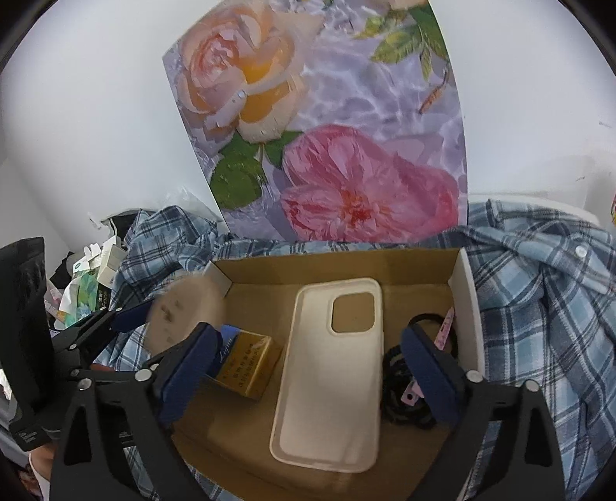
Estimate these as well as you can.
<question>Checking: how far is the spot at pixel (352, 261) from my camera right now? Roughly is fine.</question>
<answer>Roughly 182 millimetres</answer>
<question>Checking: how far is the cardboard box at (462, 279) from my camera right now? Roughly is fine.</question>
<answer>Roughly 133 millimetres</answer>
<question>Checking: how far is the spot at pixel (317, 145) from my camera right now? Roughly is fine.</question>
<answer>Roughly 197 millimetres</answer>
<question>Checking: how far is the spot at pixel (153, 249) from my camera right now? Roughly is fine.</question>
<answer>Roughly 321 millimetres</answer>
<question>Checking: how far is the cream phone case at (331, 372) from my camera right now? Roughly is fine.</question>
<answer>Roughly 154 millimetres</answer>
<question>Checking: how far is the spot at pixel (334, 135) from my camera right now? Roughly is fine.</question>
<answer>Roughly 185 millimetres</answer>
